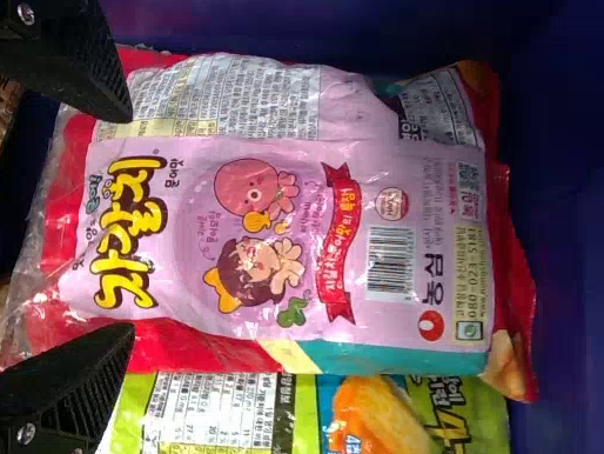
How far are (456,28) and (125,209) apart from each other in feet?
0.615

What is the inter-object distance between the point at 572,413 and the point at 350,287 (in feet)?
0.348

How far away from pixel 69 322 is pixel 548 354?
0.692 feet

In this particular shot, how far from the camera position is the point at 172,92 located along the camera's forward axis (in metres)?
0.219

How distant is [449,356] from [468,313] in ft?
0.064

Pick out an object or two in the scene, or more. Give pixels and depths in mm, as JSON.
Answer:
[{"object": "pink bag", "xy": [280, 248], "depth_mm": 192}, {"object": "green bag", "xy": [235, 435], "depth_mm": 203}]

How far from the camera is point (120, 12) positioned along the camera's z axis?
0.814ft

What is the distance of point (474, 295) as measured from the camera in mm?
191

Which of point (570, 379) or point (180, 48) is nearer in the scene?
point (570, 379)

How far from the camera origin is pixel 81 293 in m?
0.196

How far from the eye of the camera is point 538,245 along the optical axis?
0.220 meters

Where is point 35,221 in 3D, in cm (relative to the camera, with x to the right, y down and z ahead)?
(-12.1, -0.2, 21.1)

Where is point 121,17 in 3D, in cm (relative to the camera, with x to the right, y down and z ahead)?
(-9.9, -11.5, 25.2)

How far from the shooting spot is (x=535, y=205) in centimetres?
22.5

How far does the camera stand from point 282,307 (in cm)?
19.3

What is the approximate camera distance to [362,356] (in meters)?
0.195

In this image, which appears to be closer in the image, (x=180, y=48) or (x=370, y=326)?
(x=370, y=326)
